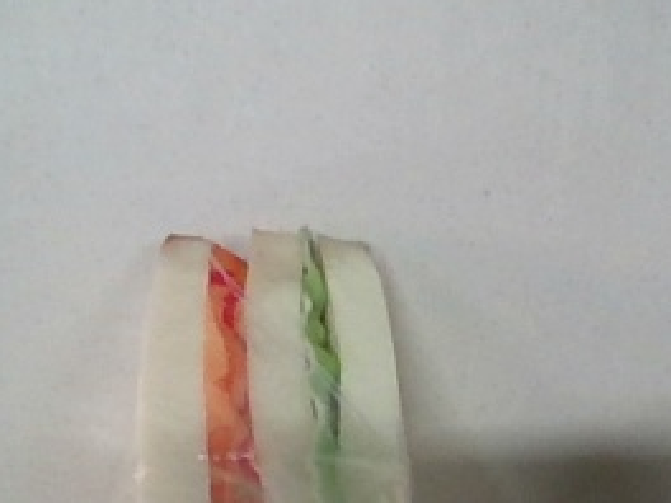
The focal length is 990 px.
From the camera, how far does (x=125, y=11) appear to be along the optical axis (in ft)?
0.746

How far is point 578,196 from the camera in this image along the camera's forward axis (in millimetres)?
219

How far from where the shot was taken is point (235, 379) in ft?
0.585

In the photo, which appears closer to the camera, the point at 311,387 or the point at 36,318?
the point at 311,387

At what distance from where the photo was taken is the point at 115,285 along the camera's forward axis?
22.5cm

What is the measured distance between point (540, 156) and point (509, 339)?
1.61 inches

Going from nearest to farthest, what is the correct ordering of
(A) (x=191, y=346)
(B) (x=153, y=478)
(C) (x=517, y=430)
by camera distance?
(B) (x=153, y=478)
(A) (x=191, y=346)
(C) (x=517, y=430)

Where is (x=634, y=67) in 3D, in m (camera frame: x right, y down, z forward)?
(0.065, -0.040, 0.220)

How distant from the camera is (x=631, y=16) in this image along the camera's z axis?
22.1cm

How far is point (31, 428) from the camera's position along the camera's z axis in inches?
8.83

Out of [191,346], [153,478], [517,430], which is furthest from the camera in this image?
[517,430]

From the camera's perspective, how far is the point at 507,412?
218mm

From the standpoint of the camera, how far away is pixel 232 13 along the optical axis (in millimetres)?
226

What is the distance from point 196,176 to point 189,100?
0.056 feet

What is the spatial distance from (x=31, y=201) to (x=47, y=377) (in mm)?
40

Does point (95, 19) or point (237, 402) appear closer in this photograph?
point (237, 402)

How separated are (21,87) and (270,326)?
0.087 m

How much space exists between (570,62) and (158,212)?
0.318 ft

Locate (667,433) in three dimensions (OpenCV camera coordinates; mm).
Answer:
(74, 41, 216)

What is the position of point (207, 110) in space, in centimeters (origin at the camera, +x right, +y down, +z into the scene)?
(-2.9, -3.1, 22.5)

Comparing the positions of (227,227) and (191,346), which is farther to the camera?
(227,227)

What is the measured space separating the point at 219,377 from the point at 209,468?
0.020 meters

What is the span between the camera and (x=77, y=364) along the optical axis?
224mm
